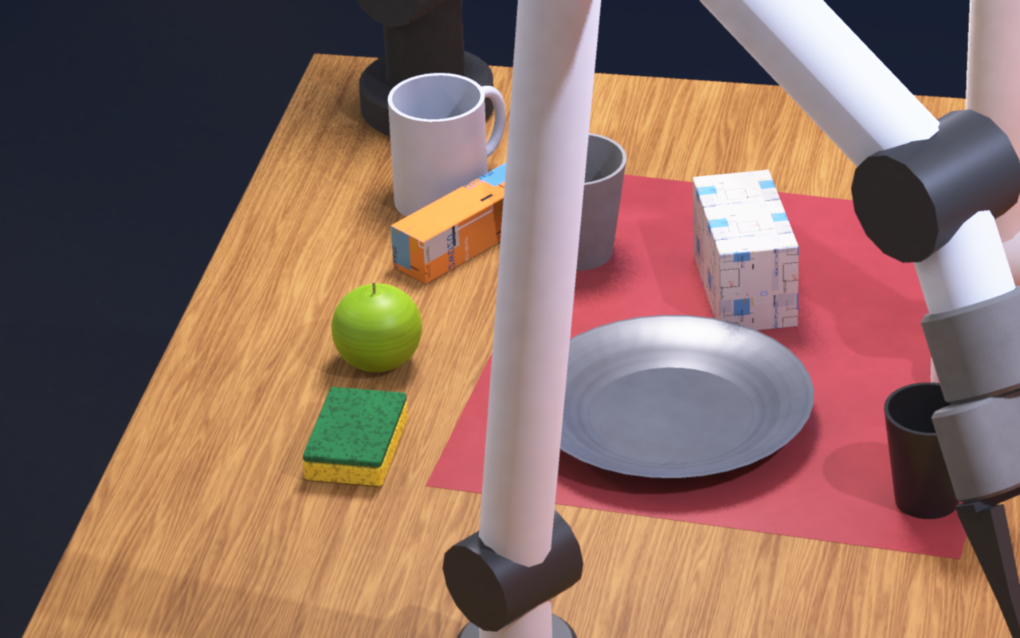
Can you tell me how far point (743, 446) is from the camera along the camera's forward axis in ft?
8.99

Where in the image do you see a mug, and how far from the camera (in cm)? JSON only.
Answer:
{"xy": [439, 136], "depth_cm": 300.0}

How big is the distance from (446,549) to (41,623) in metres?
0.31

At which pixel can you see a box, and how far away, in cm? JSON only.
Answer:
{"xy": [746, 250], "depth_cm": 285.1}

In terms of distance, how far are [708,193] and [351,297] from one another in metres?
0.32

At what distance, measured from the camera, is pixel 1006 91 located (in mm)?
2626

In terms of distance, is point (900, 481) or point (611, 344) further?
point (611, 344)

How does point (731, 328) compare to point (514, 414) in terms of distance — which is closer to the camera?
point (514, 414)

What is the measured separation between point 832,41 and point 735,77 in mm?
2830

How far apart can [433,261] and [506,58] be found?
6.498ft

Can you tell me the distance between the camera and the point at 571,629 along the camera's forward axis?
2.52 metres

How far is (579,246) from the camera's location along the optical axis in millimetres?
2960

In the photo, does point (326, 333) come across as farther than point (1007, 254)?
Yes

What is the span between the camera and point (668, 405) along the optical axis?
9.188 feet

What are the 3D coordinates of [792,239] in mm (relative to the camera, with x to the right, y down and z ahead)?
(230, -65, 2862)

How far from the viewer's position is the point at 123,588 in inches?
103.67

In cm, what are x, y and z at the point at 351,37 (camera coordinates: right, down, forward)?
(-22.5, -39.9, 498.5)

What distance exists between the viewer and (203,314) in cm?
294.2

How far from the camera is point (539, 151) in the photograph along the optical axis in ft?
7.26
